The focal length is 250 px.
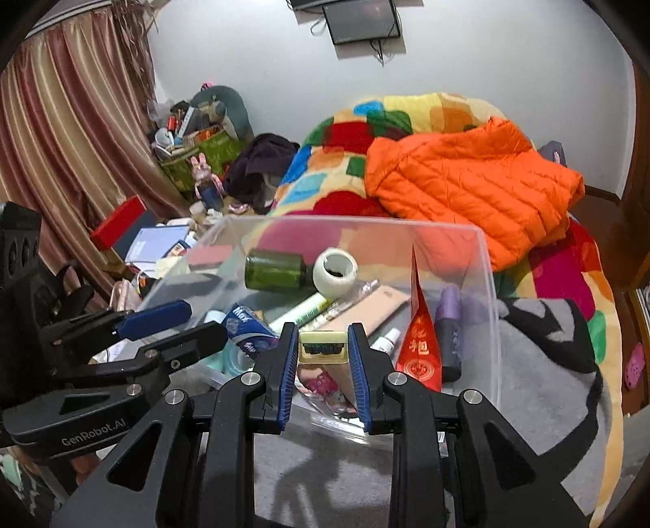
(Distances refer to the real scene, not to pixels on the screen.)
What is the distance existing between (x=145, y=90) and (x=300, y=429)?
7.858 ft

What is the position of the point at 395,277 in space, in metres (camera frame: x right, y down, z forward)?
(0.070, 0.007, 0.228)

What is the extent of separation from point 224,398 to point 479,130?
61.5 cm

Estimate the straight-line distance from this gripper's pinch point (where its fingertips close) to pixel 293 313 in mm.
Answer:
93

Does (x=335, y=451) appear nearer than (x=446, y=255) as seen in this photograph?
Yes

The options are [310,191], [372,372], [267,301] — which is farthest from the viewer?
[310,191]

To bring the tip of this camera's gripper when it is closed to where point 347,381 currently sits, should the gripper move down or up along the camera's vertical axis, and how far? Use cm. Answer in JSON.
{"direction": "down", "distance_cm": 3.9}

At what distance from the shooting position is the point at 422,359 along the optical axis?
12.3 centimetres

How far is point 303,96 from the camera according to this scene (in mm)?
1384

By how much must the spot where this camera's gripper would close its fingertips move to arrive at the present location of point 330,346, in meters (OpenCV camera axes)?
(0.005, 0.005, 0.002)

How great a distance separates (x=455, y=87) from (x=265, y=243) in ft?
5.22

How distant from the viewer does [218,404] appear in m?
0.07

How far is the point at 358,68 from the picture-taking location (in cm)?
115.3

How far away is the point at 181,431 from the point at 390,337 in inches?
6.27

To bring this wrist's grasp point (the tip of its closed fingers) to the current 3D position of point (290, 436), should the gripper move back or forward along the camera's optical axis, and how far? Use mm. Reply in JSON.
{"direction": "forward", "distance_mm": 23}

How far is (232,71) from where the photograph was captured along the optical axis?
4.250 ft

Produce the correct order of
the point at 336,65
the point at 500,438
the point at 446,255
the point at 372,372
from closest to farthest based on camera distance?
the point at 500,438
the point at 372,372
the point at 446,255
the point at 336,65

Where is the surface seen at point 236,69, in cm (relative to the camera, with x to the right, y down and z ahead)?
(-58.6, -141.1, 128.0)

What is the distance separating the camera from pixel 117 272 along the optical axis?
2.736 ft

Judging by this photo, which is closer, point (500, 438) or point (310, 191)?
point (500, 438)

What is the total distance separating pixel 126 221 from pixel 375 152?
1027 millimetres

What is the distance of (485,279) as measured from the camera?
5.20 inches

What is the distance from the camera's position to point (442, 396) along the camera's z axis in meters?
0.07

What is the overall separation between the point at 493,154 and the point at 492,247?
10.18 inches

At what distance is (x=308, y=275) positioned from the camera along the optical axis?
241mm

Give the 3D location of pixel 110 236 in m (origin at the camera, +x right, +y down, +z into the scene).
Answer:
(-0.882, -0.140, 0.780)

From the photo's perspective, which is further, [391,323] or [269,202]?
[269,202]
